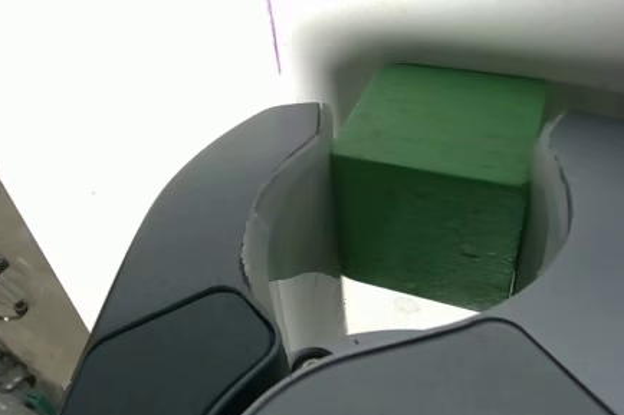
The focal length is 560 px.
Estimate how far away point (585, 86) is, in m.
0.127
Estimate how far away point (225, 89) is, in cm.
17.1
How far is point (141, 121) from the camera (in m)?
0.197
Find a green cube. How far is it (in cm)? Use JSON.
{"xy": [432, 152], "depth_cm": 10.8}
